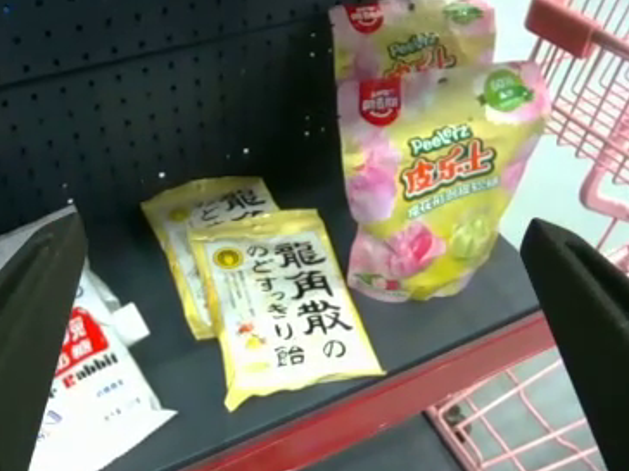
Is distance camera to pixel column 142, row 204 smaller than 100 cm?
yes

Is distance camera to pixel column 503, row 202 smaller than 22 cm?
no

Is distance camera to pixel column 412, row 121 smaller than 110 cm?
yes

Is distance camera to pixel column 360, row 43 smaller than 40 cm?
no

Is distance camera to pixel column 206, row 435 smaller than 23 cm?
no

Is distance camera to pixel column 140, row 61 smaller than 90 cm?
yes

